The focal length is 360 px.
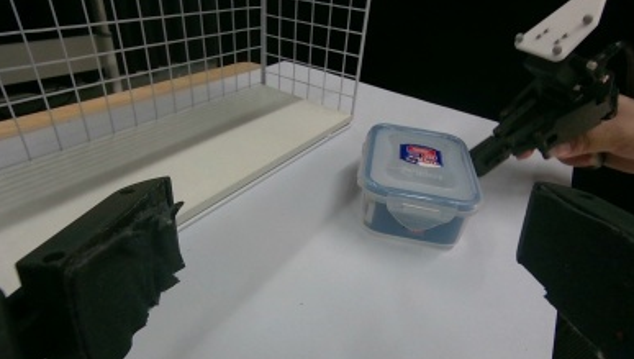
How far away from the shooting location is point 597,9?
271 mm

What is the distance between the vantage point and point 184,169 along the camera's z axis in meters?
0.323

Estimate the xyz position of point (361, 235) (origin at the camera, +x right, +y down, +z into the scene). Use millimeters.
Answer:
(36, 46, 294)

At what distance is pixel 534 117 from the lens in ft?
1.068

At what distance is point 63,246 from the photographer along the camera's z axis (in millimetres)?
62

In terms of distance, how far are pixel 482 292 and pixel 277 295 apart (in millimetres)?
145

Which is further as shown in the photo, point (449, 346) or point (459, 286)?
point (459, 286)

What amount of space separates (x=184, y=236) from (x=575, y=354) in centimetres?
27.3

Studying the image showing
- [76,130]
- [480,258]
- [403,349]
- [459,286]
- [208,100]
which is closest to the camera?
[403,349]

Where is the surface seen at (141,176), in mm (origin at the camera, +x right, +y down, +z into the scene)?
(-153, -3, 308)

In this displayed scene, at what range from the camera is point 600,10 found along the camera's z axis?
271mm

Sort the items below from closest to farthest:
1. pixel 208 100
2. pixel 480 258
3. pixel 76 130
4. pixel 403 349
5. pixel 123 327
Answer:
pixel 123 327 < pixel 403 349 < pixel 480 258 < pixel 76 130 < pixel 208 100

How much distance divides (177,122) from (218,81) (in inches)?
5.88

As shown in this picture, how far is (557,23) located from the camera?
29.3cm

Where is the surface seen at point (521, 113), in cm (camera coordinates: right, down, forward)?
(19.4, -6.2, 33.6)

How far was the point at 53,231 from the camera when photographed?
9.58 inches

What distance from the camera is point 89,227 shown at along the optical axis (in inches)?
2.69

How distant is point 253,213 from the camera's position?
0.304m

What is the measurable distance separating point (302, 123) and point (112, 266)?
0.371 meters

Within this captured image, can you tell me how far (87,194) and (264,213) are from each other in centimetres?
14.2

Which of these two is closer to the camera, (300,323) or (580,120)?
(300,323)

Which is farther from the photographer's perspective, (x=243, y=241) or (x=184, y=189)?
(x=184, y=189)
